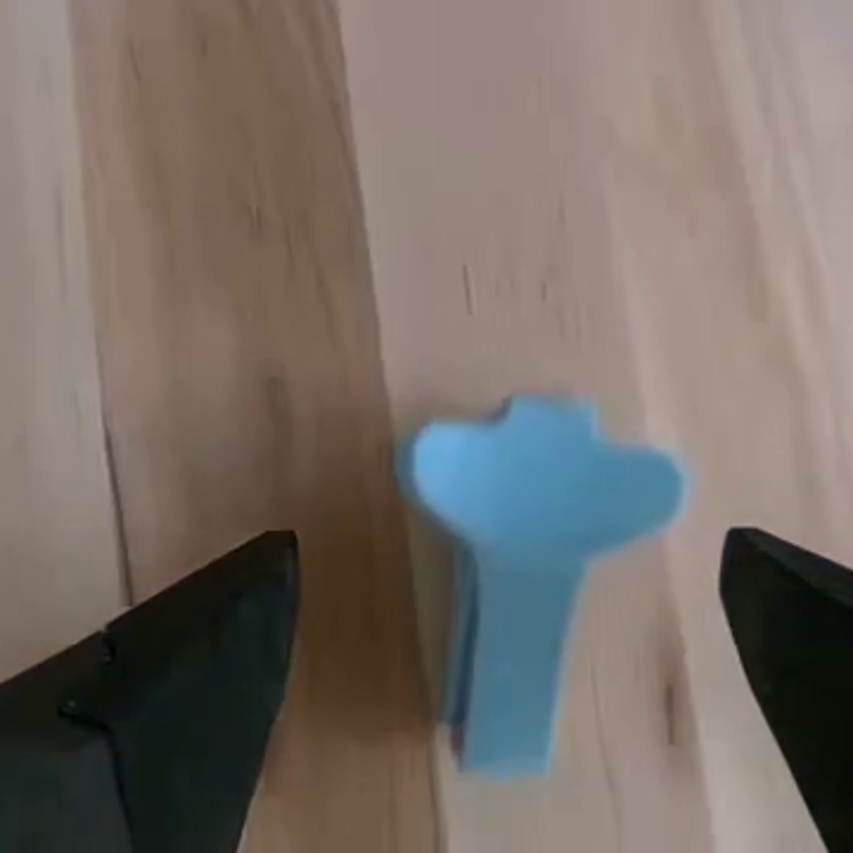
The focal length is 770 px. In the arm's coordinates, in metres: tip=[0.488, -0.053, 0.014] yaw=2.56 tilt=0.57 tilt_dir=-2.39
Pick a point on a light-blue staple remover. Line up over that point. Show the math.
Light-blue staple remover: at (543, 494)
Where the gripper would land: (525, 562)
Offset right in the picture ≈ 0.001 m
Offset up in the picture ≈ 0.009 m
Picture right, in the arm's axes = (cos(yaw), sin(yaw)) = (cos(2.56), sin(2.56)) = (-0.836, 0.549)
Picture up, in the arm's axes = (-sin(yaw), cos(yaw)) = (-0.549, -0.836)
Move = offset right × picture right + offset up × picture up = 0.001 × (-0.836, 0.549) + 0.009 × (-0.549, -0.836) = (-0.006, -0.007) m
New position = tip + move = (0.488, -0.053) + (-0.006, -0.007) = (0.482, -0.060) m
Distance to move = √((-0.006)² + (-0.007)²) = 0.009 m
Lined up already (within 0.02 m)? 0.009 < 0.02, so yes
